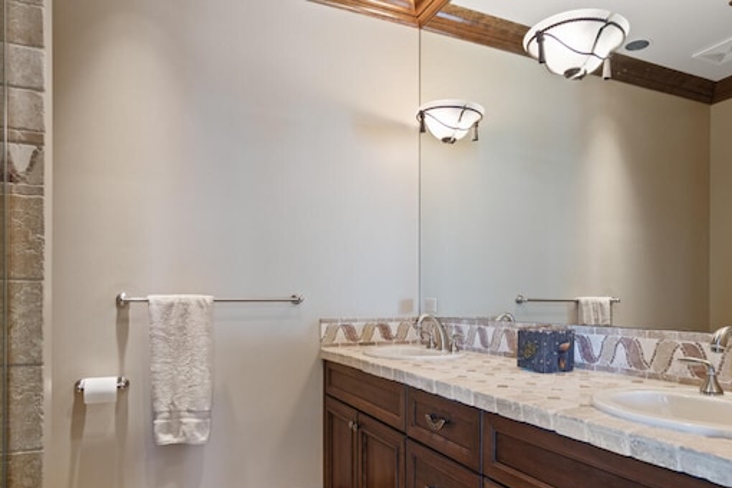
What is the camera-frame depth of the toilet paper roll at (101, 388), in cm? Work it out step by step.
Opposite edges: (79, 386), (118, 386)
Real size across the view ≈ 14.2 cm
Apparent size = 118 - 79 = 39 px
Focal length ≈ 490 px
Distance = focal length * real size / apparent size = 490 * 14.2 / 39 = 178.4 cm
